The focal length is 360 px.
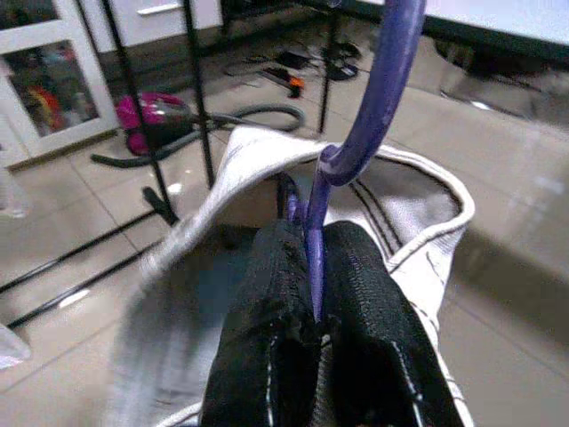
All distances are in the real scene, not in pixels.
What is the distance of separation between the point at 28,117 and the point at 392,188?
1.405 metres

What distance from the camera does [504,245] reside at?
39.22 inches

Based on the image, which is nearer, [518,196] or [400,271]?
[400,271]

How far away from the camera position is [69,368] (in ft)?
2.607

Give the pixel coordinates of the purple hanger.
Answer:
(373,99)

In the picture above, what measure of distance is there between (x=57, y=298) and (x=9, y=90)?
685mm

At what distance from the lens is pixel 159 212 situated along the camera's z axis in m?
1.090

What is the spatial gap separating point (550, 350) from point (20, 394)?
1161mm

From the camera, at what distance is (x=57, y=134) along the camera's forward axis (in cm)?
125.1

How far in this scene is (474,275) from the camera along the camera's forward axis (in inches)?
36.76

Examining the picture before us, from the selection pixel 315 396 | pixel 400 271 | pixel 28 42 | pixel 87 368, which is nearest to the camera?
pixel 315 396

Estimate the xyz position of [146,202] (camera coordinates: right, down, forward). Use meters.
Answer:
(-0.439, -0.024, 1.137)

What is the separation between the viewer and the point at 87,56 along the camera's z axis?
46.65 inches

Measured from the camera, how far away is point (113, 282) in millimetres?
939

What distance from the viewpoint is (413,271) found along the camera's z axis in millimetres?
102

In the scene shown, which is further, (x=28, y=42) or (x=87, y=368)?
(x=28, y=42)

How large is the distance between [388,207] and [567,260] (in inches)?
43.89

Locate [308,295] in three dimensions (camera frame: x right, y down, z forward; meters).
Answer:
(0.004, 0.016, 0.066)
